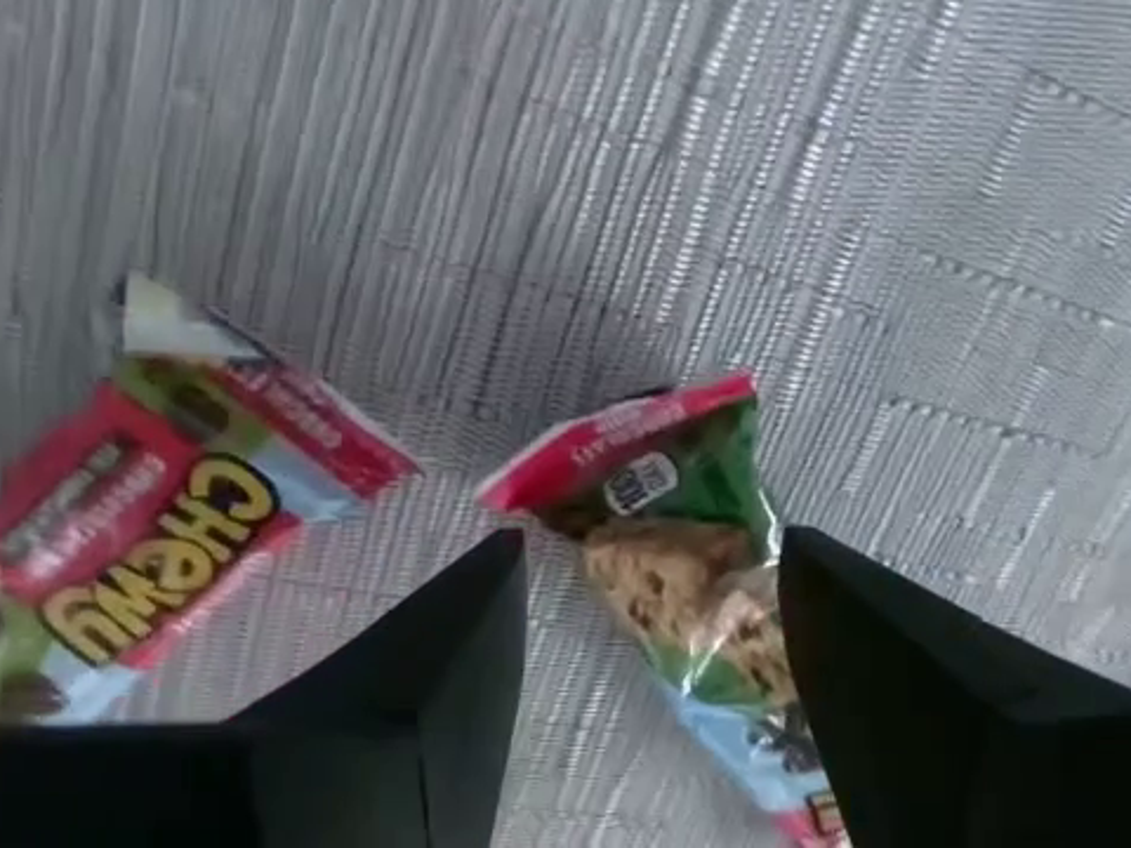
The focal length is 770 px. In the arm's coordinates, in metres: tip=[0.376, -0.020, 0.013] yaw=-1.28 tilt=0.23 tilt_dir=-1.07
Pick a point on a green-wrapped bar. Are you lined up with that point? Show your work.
Green-wrapped bar: pixel (684, 566)
Going straight down, the gripper lands at: (636, 536)
Gap right in the picture ≈ 0.008 m
Gap up in the picture ≈ -0.005 m
Picture right, in the arm's axes = (cos(yaw), sin(yaw)) = (cos(-1.28), sin(-1.28)) = (0.287, -0.958)
Picture up, in the arm's axes = (-sin(yaw), cos(yaw)) = (0.958, 0.287)
Move = gap right × picture right + gap up × picture up = 0.008 × (0.287, -0.958) + (-0.005) × (0.958, 0.287) = (-0.002, -0.009) m
Goal = tip + move = (0.376, -0.020) + (-0.002, -0.009) = (0.374, -0.029) m
Distance to move = √((-0.002)² + (-0.009)²) = 0.009 m
Lined up (within 0.02 m)? 0.009 < 0.02, so yes
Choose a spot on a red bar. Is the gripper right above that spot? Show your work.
Red bar: pixel (123, 566)
Going straight down, the gripper lands at: (636, 536)
Gap right in the picture ≈ -0.069 m
Gap up in the picture ≈ 0.003 m
Picture right, in the arm's axes = (cos(yaw), sin(yaw)) = (cos(-1.28), sin(-1.28)) = (0.287, -0.958)
Picture up, in the arm's axes = (-sin(yaw), cos(yaw)) = (0.958, 0.287)
Move = gap right × picture right + gap up × picture up = -0.069 × (0.287, -0.958) + 0.003 × (0.958, 0.287) = (-0.017, 0.067) m
Goal = tip + move = (0.376, -0.020) + (-0.017, 0.067) = (0.359, 0.047) m
Distance to move = √((-0.017)² + 0.067²) = 0.069 m
Lined up (within 0.02 m)? 0.069 ≥ 0.02, so no
